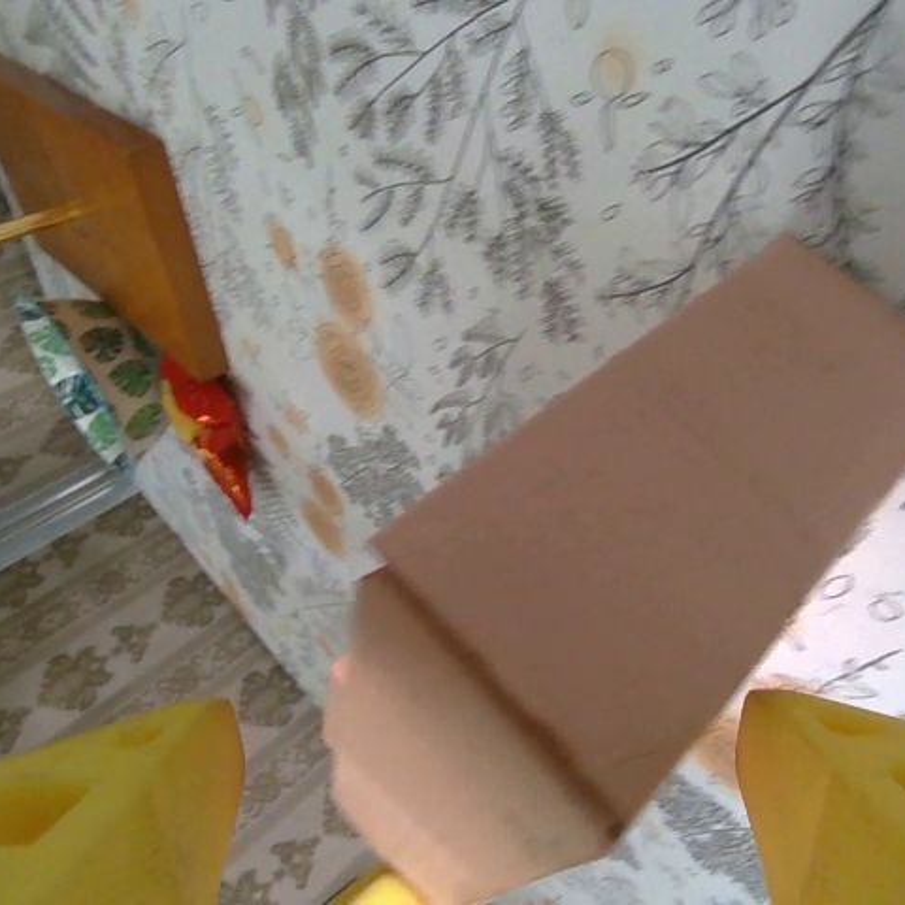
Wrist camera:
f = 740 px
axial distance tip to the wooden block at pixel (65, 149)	30.7 centimeters
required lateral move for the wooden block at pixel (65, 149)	left
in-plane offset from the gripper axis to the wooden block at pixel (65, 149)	left 19.8 centimeters and up 5.5 centimeters
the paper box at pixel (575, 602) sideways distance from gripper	right 1.0 centimeters
